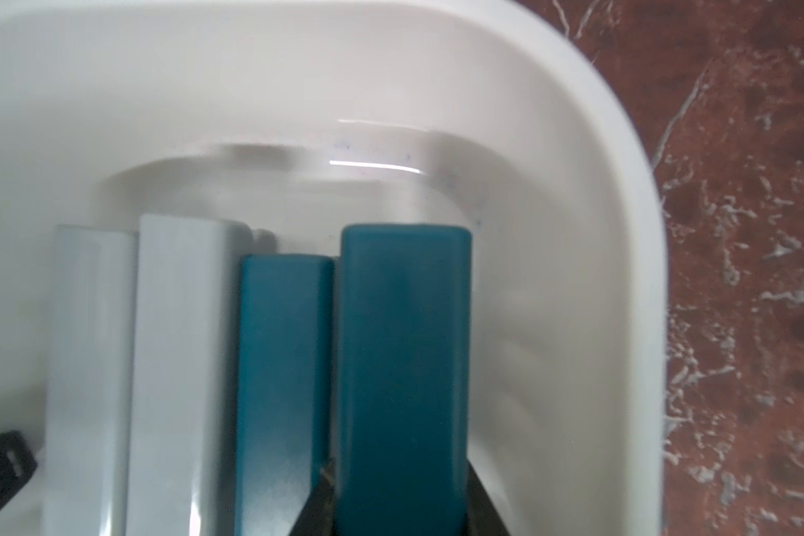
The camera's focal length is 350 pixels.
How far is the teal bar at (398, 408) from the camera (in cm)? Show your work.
Actual span ≈ 2.6 cm
Endpoints: (338, 408), (466, 410)
Span in the image = sqrt((466 - 338)^2 + (410 - 408)^2) = 128 px
Depth = focal length * actual span / span in the image = 350 * 2.6 / 128 = 7.1 cm
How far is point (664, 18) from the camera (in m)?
0.12
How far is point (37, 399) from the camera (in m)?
0.11
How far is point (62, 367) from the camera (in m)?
0.10
